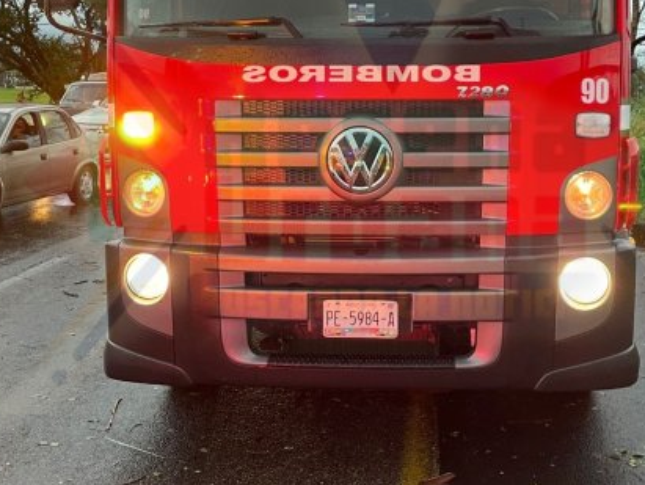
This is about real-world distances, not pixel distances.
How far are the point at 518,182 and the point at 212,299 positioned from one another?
4.44ft

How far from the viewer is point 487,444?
4.25m

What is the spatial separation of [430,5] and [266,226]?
1188 mm

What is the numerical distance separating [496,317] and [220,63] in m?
1.54

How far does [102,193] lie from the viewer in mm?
4244

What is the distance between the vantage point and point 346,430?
14.7ft

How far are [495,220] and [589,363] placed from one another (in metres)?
0.72

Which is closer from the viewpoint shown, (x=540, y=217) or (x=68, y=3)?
(x=540, y=217)

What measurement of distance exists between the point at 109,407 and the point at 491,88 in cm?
265

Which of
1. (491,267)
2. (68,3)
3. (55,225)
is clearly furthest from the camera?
(55,225)

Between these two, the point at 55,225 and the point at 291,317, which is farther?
the point at 55,225

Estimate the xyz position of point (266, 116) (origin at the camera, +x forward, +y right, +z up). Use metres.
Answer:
(3.75, -0.23, 0.52)

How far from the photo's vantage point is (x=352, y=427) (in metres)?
4.53

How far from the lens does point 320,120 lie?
3687 mm

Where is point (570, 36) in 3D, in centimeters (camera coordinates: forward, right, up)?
(369, 104, 86)

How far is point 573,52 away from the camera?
363 cm

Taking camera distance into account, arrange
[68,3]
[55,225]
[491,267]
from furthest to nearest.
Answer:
1. [55,225]
2. [68,3]
3. [491,267]

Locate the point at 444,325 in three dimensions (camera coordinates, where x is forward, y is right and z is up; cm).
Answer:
(383, 52, -35)

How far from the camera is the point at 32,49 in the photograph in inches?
1253

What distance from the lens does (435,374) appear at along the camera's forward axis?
3.75 metres

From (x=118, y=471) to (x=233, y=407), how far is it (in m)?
0.86

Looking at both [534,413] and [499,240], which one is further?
[534,413]

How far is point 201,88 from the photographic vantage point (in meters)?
3.76
